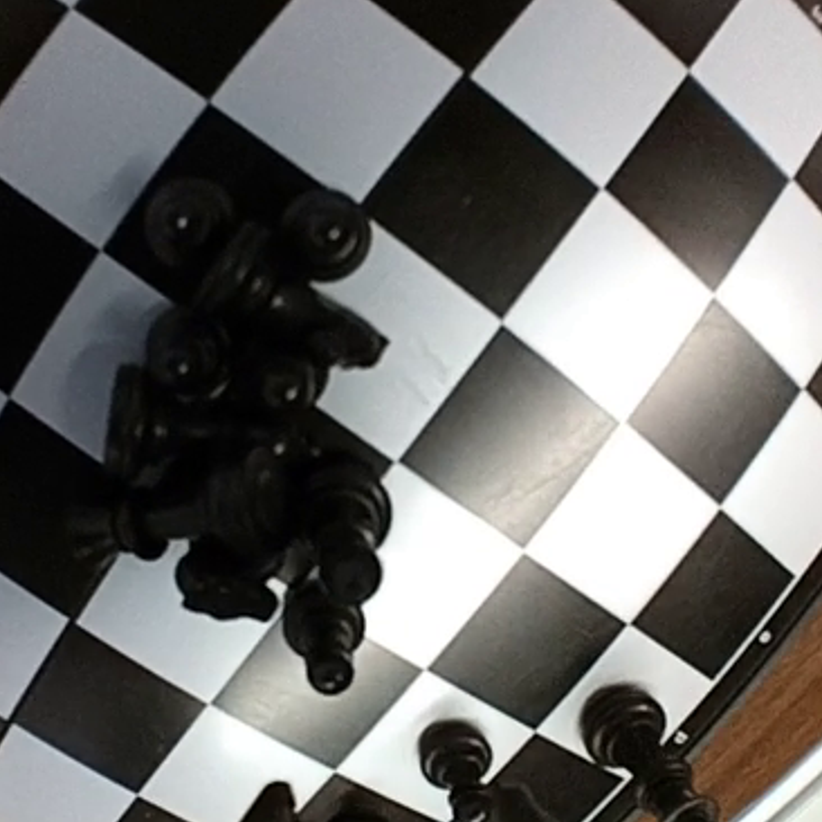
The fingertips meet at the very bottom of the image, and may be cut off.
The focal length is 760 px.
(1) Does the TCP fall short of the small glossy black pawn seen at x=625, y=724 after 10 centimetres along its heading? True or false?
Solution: False.
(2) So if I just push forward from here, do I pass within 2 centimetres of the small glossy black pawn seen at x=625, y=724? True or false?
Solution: False.
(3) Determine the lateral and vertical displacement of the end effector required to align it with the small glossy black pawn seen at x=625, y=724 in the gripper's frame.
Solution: 4.9 centimetres to the right, then 3.2 centimetres down.
